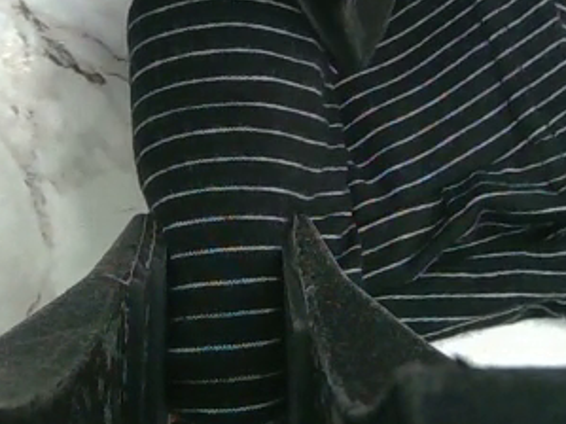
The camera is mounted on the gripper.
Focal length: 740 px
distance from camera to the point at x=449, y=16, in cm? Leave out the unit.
17.4
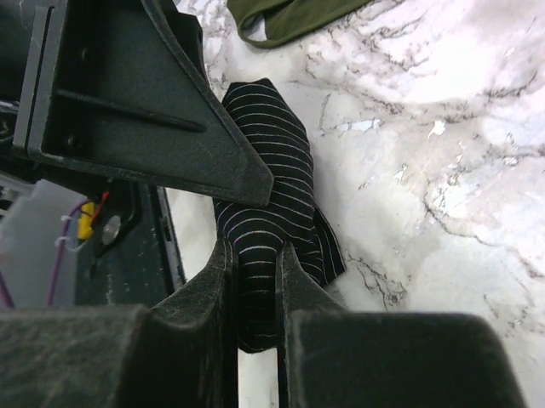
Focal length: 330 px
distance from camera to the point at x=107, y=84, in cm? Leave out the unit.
12.1
